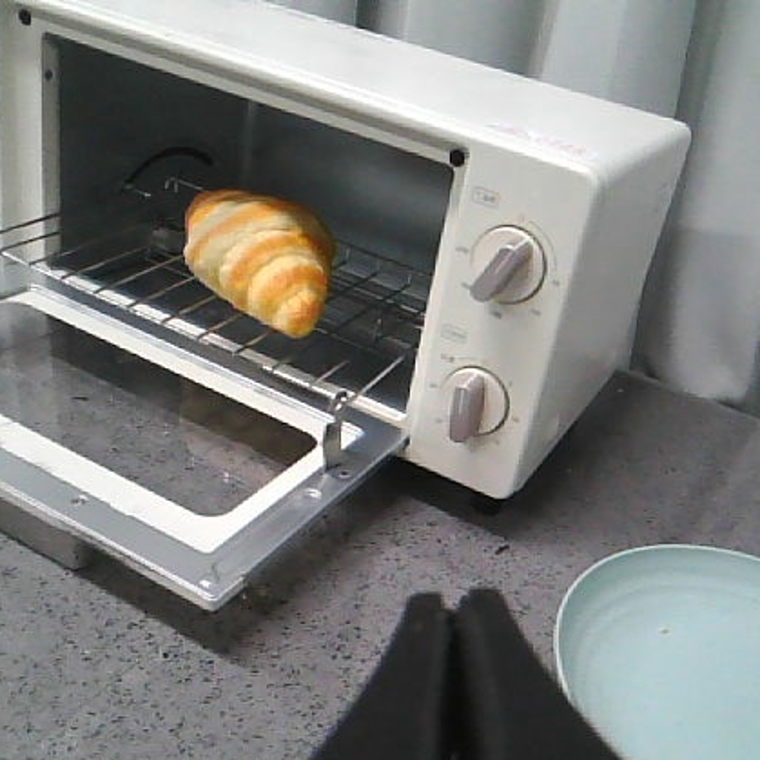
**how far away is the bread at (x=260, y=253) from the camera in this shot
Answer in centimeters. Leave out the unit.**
48.1

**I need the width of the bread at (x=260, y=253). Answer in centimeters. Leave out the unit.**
6.6

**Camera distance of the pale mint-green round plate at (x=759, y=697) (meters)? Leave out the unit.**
0.412

